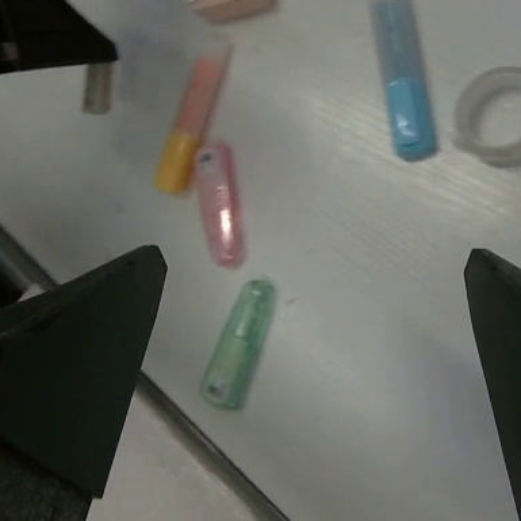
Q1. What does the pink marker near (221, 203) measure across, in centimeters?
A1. 2.9 cm.

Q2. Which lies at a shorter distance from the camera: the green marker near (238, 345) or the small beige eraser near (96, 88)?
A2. The green marker.

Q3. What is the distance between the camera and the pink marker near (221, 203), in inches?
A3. 14.1 in.

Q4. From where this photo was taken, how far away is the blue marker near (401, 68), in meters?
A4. 0.316 m.

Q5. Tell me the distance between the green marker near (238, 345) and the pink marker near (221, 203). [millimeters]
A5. 93 mm.

